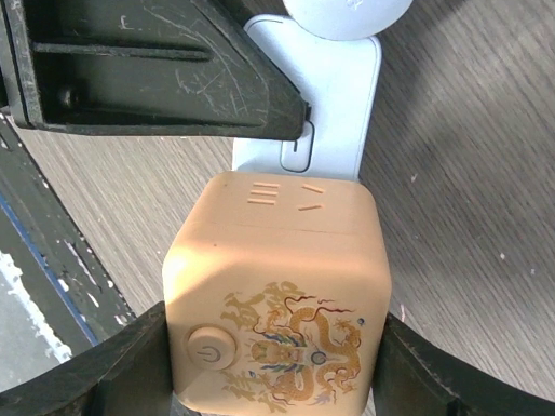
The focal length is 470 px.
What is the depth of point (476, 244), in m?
0.181
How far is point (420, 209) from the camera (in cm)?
18.8
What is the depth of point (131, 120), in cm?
14.5
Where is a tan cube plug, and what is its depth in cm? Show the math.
Pixel: (278, 274)
Endpoints: (164, 288), (387, 307)
Size in the image = sqrt((387 - 164)^2 + (307 - 288)^2) = 224 px
Physical size: about 5.4 cm
Depth = focal length * physical size / size in the image = 470 * 5.4 / 224 = 11.3 cm
